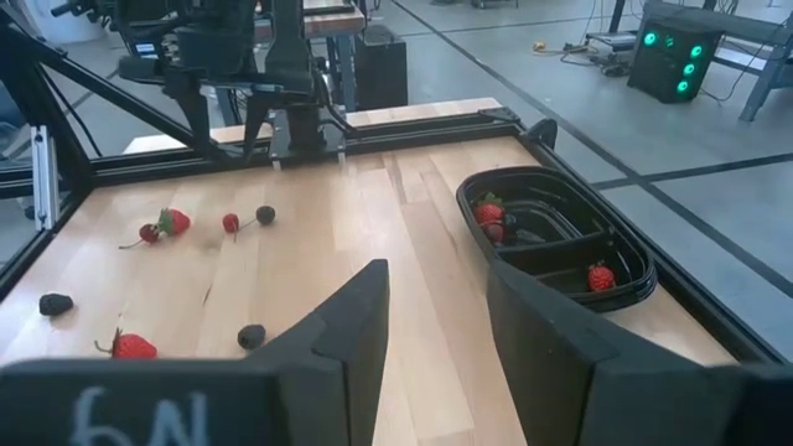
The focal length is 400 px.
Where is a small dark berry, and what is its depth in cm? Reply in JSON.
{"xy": [56, 304], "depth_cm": 42.1}
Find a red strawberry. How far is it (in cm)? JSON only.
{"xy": [130, 346], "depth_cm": 36.2}
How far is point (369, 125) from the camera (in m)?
0.74
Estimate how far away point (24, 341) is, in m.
0.40
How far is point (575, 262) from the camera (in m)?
0.43
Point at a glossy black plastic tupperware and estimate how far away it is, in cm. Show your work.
Location: (582, 237)
Endpoints: (461, 185), (655, 279)
Apparent span = √((655 − 461)² + (279 − 185)²) = 216 px
Real span ≈ 23.2 cm
Depth = focal length × real span / apparent span = 400 × 23.2 / 216 = 43.0 cm
